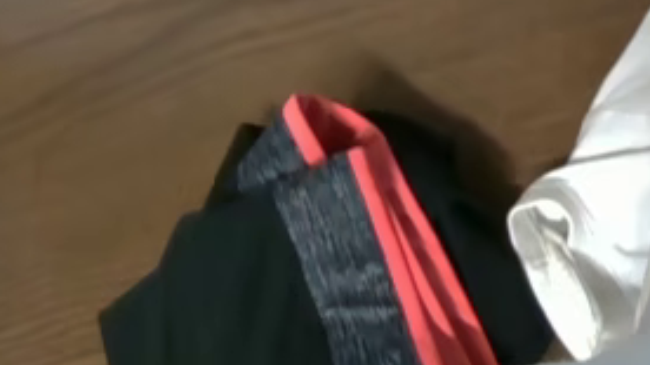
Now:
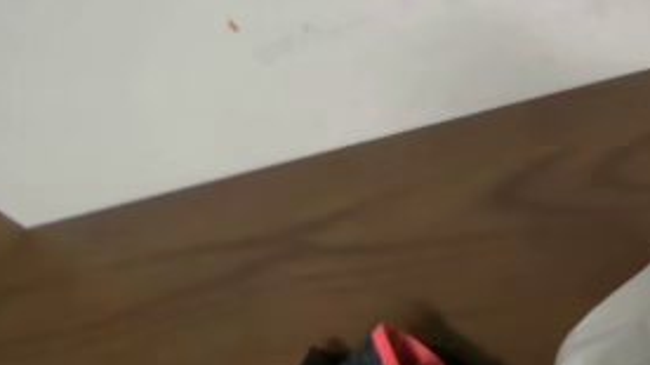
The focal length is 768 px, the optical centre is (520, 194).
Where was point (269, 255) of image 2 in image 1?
[191, 12]
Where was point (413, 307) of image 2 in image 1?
[361, 62]
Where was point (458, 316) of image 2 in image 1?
[415, 69]
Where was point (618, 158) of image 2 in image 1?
out of view
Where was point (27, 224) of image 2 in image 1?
out of view
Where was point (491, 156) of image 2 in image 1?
out of view
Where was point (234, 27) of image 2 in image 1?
out of view
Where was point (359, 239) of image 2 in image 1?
out of view
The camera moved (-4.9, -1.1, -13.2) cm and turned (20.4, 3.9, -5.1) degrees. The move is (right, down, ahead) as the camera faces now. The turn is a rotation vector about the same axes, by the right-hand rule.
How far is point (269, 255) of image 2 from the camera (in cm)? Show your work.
Match in image 1: (191, 12)
Lens distortion: small
Without the rotation = (191, 12) rotated by (-20.4, -3.9, 5.1) degrees = (142, 257)
Disparity in x = 142 - 269 = -127 px
Pixels from centre = 142 - 520 = -378 px
Depth = (focal length * move right - pixels from centre * move ahead) / disparity = (768 * (-4.9) - (-378) * (-13.2)) / (-127) = (-3763.2 - 4989.6) / (-127) = -8752.8 / (-127) = 68.9 cm
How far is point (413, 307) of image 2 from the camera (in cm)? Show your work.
Match in image 1: (361, 62)
Lens distortion: small
Without the rotation = (361, 62) rotated by (-20.4, -3.9, 5.1) degrees = (306, 322)
Disparity in x = 306 - 413 = -107 px
Pixels from centre = 306 - 520 = -214 px
Depth = (focal length * move right - pixels from centre * move ahead) / disparity = (768 * (-4.9) - (-214) * (-13.2)) / (-107) = (-3763.2 - 2824.8) / (-107) = -6588 / (-107) = 61.6 cm
